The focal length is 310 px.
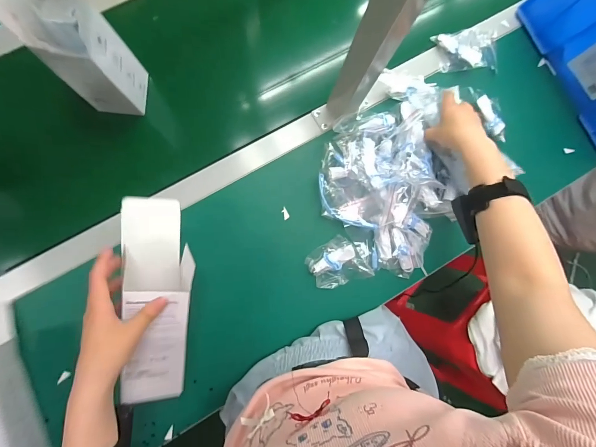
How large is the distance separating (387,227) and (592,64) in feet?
1.42

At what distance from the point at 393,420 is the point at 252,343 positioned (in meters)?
0.33

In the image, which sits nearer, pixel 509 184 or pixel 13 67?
pixel 509 184

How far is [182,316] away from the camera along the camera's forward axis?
37.7 cm

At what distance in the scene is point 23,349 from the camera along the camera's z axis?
45.1 cm

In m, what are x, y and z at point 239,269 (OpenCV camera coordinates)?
(-0.095, 0.075, 0.513)

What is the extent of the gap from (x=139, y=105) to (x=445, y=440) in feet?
1.80

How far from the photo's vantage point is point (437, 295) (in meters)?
1.25

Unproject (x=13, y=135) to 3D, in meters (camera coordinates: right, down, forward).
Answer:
(-0.564, -0.174, 0.619)

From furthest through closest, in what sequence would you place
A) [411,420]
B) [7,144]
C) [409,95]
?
[7,144], [409,95], [411,420]

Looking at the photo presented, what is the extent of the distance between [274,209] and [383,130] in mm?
218

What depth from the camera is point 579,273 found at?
1.36 meters

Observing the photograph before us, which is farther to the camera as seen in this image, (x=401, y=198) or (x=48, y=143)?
(x=48, y=143)

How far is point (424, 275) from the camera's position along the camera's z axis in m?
0.52

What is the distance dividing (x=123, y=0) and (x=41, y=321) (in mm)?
542

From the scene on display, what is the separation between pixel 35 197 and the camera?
0.66 m

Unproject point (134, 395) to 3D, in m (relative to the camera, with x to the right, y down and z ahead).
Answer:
(-0.204, 0.215, 0.391)

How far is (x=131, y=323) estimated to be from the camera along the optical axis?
0.34 m

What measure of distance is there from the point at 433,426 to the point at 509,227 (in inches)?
9.93

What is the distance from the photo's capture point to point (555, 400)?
0.18m

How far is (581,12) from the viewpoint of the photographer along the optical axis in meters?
0.49

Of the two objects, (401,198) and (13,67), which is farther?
(13,67)

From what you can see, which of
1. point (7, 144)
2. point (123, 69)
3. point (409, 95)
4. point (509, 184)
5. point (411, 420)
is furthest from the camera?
point (7, 144)
